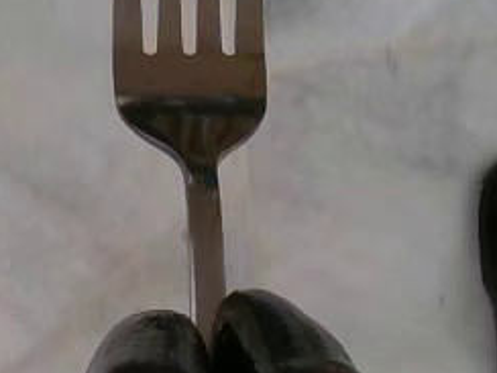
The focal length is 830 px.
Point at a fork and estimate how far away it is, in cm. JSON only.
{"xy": [196, 102], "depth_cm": 12.1}
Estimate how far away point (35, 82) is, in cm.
66.7
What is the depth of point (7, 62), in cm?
67.1
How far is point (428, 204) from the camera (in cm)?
62.8
